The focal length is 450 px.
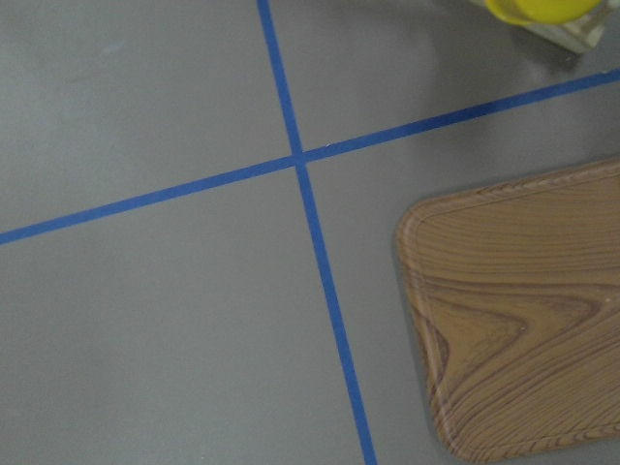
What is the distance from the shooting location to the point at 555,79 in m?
0.378

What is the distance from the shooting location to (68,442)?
0.403m

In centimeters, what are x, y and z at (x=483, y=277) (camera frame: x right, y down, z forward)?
(14.1, 3.5, 36.4)

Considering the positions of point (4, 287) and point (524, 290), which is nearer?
point (524, 290)

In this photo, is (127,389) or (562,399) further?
(127,389)

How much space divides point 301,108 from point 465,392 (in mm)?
275

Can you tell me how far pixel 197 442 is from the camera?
1.293ft

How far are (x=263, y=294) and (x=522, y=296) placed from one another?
214 mm

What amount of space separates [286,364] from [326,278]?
8.3cm

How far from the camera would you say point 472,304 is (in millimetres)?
364

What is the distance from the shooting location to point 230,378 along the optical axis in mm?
393

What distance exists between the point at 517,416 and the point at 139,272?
0.340 metres

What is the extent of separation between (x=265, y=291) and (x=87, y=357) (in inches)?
6.81

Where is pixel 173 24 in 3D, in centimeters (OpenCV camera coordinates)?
(-12.2, -18.9, 40.4)

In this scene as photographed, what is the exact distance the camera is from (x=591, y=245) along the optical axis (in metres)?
0.358

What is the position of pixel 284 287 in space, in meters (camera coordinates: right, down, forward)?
(-0.022, 0.046, 0.391)

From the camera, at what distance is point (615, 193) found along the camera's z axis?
1.173 ft

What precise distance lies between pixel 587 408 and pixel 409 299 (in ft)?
0.534

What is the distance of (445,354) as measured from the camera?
1.197 feet

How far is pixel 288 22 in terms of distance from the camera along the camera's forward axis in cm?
39.6
